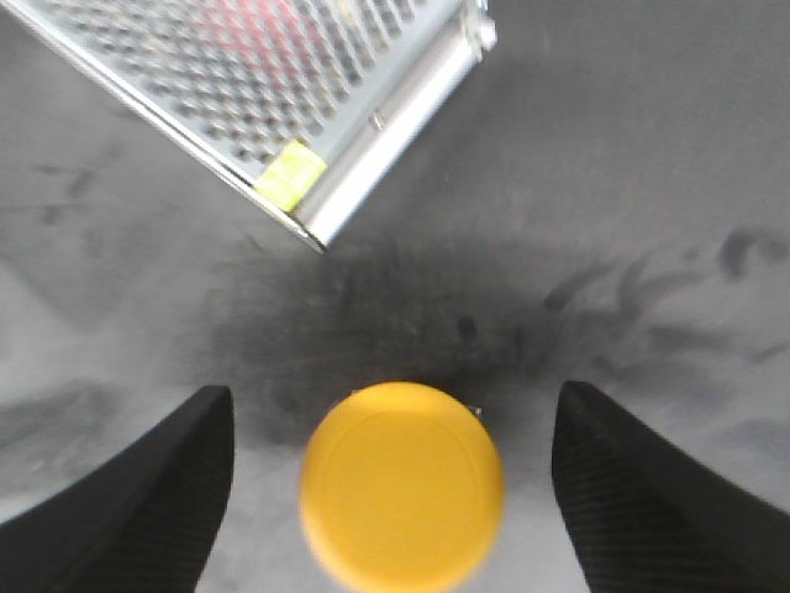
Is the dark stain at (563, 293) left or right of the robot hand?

Hmm, right.

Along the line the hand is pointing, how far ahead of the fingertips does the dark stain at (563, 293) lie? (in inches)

The dark stain at (563, 293) is 3.2 inches ahead.

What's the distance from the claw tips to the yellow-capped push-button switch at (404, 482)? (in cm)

1.0 centimeters.

